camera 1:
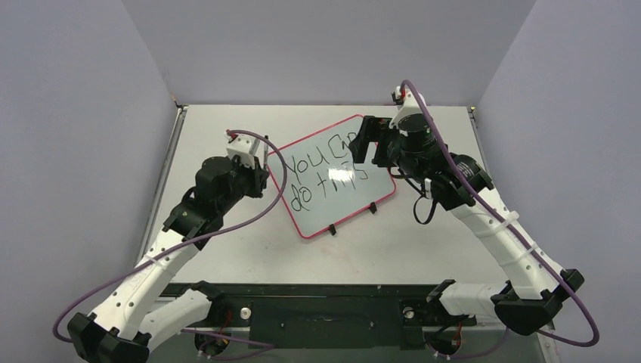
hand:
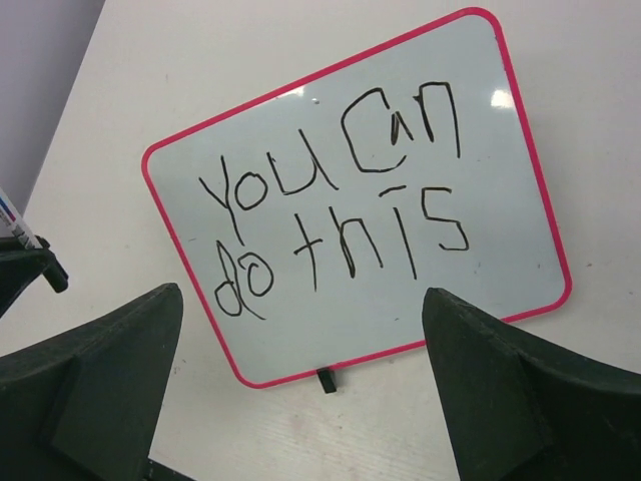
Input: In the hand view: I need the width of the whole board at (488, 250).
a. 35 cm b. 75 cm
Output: a. 35 cm
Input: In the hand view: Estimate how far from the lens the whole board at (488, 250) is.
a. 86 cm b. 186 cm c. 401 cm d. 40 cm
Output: d. 40 cm
